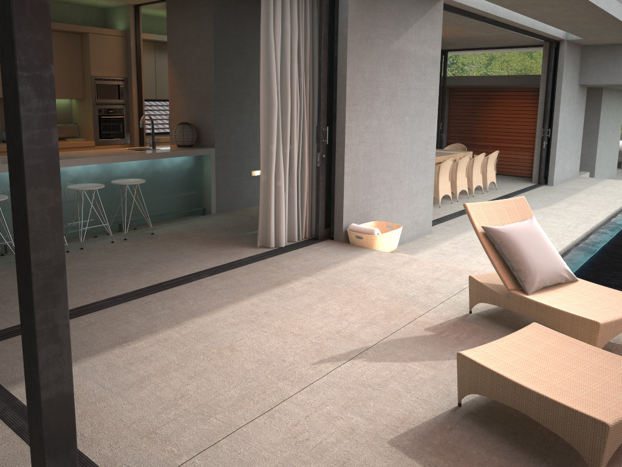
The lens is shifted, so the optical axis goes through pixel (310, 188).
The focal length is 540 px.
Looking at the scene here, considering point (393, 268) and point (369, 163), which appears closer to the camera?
point (393, 268)

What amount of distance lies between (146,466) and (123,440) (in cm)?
24

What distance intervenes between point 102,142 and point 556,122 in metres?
9.65

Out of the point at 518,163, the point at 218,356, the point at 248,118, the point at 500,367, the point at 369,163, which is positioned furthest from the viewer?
the point at 518,163

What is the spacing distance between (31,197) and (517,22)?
9.39 m

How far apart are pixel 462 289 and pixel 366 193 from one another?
201 centimetres

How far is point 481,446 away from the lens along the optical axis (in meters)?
2.50

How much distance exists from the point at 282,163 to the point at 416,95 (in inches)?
91.7

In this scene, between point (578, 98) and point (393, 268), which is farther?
point (578, 98)

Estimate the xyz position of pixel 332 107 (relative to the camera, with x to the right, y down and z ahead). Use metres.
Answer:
(0.24, -0.90, 5.99)

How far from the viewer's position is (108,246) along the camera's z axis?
5.68 m

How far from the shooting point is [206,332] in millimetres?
3671

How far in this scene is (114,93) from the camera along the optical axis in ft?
27.0

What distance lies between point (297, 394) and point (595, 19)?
343 inches

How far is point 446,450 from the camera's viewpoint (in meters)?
2.46

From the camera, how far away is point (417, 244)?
7.14 m

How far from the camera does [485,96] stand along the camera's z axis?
58.0ft

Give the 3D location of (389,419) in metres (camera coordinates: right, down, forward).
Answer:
(0.39, 1.16, 2.70)

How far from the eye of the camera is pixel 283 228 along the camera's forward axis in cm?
571

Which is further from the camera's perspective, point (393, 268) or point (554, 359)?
point (393, 268)

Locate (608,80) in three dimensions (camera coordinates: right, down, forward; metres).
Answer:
(7.04, -2.54, 12.68)

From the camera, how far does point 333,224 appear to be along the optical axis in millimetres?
6118

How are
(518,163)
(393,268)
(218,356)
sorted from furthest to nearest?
(518,163) → (393,268) → (218,356)
